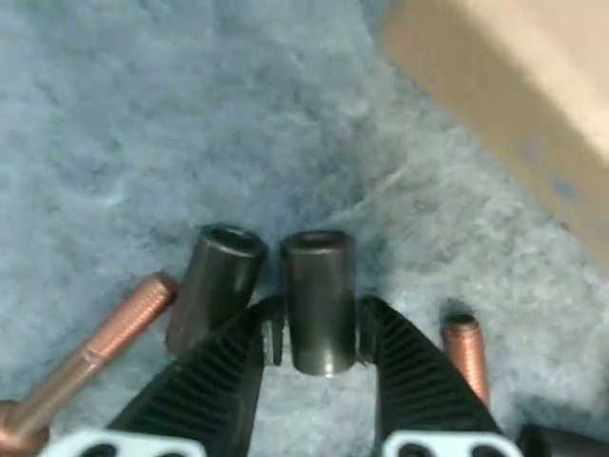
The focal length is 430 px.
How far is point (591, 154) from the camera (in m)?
0.060
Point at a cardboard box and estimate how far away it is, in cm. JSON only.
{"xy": [495, 105], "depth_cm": 7.5}
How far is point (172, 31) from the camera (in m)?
0.107
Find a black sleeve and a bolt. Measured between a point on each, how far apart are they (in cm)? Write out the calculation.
Black sleeve: pixel (317, 281), depth ~ 10.5 cm
Bolt: pixel (95, 347), depth ~ 11.9 cm
Gap across the image ~ 6.4 cm
Depth gap = 11.9 - 10.5 = 1.4 cm
Straight-line distance = sqrt(gap across the image**2 + depth gap**2) = sqrt(6.4**2 + 1.4**2) = 6.6 cm
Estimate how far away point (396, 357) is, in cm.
9.7
